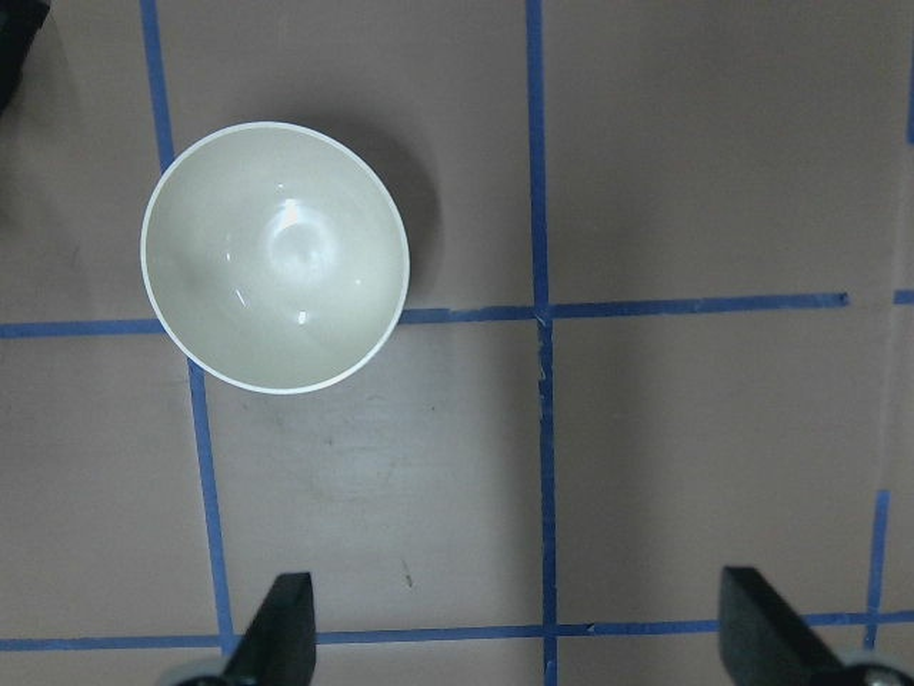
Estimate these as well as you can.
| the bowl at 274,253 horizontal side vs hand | left |
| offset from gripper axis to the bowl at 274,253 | 13.9 centimeters left and 8.6 centimeters up |
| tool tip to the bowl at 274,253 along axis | 29.3 centimeters |
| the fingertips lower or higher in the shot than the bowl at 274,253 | lower |
